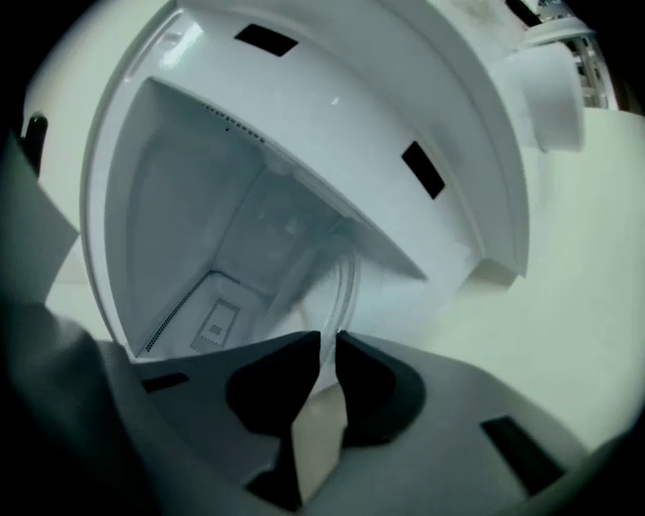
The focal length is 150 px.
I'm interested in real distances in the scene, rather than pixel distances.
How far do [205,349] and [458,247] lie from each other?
348mm

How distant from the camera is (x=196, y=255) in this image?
8.35 inches

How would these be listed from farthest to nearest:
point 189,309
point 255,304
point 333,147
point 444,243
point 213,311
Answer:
point 255,304 → point 213,311 → point 189,309 → point 444,243 → point 333,147

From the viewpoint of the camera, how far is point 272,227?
0.320 meters

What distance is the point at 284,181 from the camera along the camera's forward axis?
28.1 centimetres

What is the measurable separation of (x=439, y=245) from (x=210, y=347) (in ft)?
1.109

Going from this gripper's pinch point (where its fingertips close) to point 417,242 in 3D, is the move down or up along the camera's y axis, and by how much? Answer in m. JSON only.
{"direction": "up", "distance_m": 0.059}

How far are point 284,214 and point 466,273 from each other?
313 millimetres

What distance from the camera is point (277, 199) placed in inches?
11.64

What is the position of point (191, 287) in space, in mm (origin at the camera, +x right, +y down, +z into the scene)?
(-266, 62, 238)

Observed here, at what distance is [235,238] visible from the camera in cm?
30.9

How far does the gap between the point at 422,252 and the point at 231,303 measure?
37.9cm

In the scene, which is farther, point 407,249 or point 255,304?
point 255,304

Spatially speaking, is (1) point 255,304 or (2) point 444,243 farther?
(1) point 255,304

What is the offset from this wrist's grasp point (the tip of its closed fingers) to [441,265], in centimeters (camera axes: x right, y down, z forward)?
(6.9, -4.8, -3.6)

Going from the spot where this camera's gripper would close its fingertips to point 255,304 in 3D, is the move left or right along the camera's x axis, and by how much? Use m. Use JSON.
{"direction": "left", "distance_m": 0.166}

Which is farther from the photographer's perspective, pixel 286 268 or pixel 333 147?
pixel 286 268

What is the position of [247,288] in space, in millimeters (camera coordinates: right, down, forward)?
(-199, 81, 351)

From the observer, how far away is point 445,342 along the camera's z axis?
0.086 metres

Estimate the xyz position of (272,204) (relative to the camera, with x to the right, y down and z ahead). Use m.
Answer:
(-0.114, -0.109, 0.298)

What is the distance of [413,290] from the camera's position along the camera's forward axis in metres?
0.083

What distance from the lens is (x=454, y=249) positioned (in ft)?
0.220

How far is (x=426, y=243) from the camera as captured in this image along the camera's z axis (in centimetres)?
6.3

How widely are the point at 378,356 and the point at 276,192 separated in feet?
1.031

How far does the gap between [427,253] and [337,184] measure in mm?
54

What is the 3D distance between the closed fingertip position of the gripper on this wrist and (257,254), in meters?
0.287

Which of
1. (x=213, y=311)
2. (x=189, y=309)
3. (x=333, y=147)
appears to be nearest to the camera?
(x=333, y=147)
